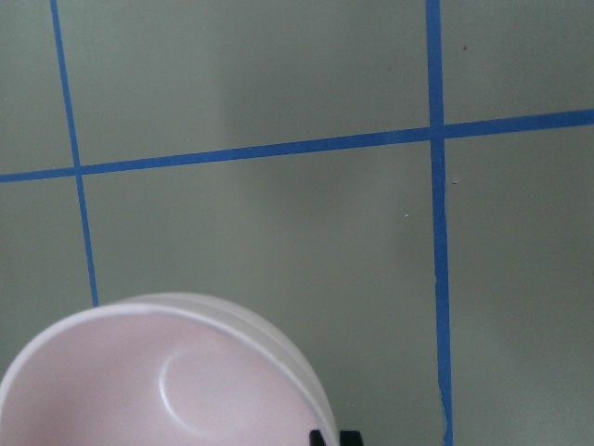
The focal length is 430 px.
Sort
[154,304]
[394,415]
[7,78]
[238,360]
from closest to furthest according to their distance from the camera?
[154,304] → [238,360] → [394,415] → [7,78]

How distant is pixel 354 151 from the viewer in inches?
13.81

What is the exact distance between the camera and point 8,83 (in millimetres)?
516

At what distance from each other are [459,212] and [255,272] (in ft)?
0.625

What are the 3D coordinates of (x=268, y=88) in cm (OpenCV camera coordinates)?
(-2.5, -11.6, 37.5)

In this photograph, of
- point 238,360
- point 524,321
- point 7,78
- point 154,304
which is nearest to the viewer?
point 154,304

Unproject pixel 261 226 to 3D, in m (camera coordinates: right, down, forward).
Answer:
(-0.033, 0.004, 0.397)

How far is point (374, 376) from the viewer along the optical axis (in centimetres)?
37.1

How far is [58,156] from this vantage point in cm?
49.8

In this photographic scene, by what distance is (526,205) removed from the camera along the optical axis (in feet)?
0.998

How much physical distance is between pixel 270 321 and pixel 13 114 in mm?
408

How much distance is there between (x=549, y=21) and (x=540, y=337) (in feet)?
0.722

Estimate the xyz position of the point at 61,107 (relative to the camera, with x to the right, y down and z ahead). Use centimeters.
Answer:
(-26.6, -12.9, 48.4)

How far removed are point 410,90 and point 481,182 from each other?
3.42 inches

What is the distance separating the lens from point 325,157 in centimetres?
36.2

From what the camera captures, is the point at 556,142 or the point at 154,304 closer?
the point at 154,304

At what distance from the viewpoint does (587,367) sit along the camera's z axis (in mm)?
303

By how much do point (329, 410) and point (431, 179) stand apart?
211 millimetres

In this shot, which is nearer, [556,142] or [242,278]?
[556,142]

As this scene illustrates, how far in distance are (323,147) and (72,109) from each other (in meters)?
0.303

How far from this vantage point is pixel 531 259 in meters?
0.308

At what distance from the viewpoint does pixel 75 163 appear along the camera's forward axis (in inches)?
19.18

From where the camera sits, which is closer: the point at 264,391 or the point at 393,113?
the point at 264,391
